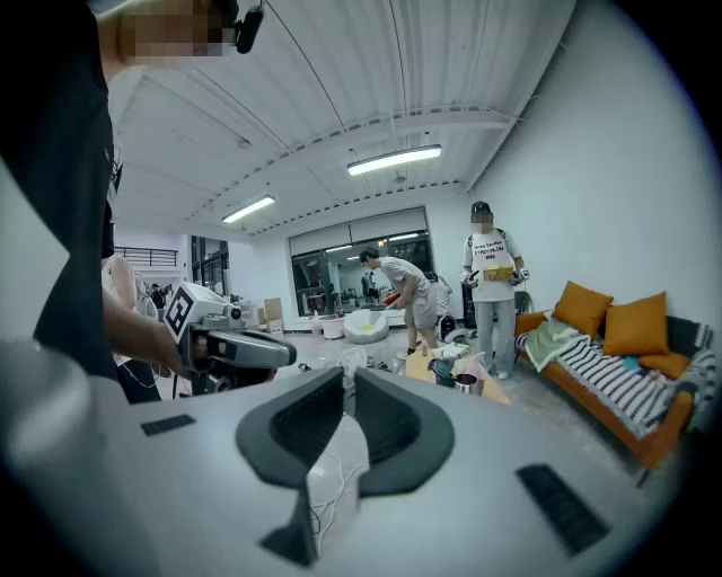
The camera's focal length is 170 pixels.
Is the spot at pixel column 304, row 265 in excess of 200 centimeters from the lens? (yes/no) Yes.
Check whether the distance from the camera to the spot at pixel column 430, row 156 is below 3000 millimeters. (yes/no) Yes.
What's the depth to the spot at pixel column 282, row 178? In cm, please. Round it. 220 centimeters.
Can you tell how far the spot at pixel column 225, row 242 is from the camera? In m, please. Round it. 5.00 meters.
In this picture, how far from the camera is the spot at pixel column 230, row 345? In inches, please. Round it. 6 inches.
